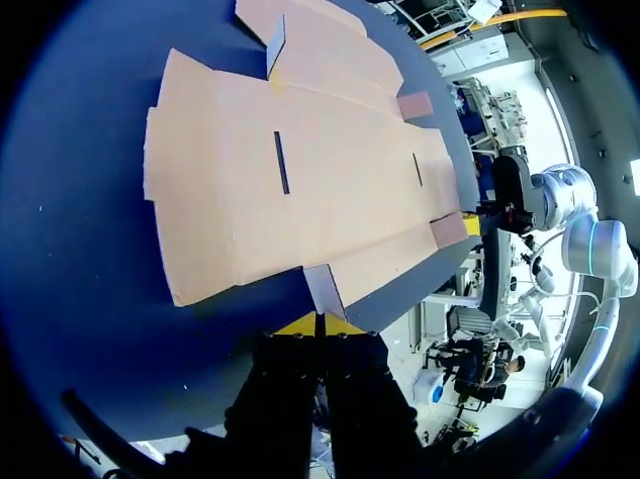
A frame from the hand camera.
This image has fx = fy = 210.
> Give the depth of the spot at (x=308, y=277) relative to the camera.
I'd estimate 13.5 centimetres.
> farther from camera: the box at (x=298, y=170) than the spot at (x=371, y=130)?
no
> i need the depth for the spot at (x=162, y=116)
The spot at (x=162, y=116) sits about 8.0 centimetres away.
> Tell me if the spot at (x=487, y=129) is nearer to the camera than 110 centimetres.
no
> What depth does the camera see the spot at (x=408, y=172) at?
22.5 centimetres, roughly.
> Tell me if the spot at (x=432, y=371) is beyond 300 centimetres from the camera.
no
